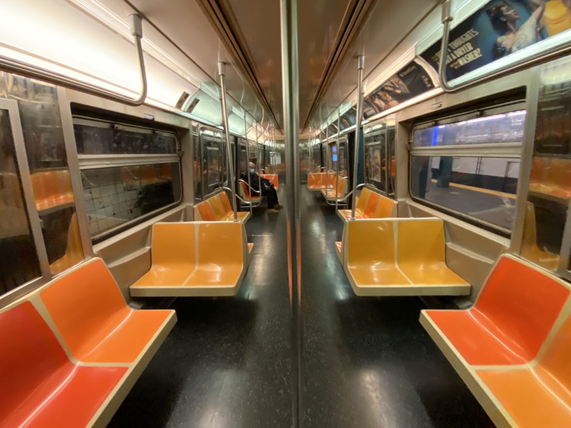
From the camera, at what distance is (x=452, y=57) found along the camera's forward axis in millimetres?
2260

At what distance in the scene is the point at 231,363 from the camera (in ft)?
6.05

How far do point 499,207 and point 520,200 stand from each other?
1876 millimetres

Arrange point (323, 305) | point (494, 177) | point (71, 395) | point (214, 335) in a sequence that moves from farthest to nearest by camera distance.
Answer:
point (494, 177), point (323, 305), point (214, 335), point (71, 395)

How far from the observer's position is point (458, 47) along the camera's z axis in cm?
212

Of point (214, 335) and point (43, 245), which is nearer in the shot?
point (43, 245)

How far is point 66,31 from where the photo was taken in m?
1.66

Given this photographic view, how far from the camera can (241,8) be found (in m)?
1.49

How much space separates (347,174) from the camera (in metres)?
6.73

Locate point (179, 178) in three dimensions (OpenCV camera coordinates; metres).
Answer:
(-1.60, -0.53, 3.71)

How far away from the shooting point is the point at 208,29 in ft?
5.54

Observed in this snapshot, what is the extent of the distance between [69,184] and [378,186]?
4.28 m

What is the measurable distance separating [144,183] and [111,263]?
123cm

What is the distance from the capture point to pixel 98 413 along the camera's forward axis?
3.50ft

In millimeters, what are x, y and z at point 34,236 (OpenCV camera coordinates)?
(-1505, 135, 1475)

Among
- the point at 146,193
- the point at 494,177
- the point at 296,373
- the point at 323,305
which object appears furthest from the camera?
the point at 494,177

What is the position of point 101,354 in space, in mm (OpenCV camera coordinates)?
(-1074, 823, 1438)

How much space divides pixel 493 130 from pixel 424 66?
94cm

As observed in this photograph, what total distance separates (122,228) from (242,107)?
3.21 meters

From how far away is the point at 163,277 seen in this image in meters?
2.36

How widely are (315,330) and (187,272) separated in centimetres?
134

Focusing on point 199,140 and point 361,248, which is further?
point 199,140

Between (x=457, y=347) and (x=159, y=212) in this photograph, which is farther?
(x=159, y=212)
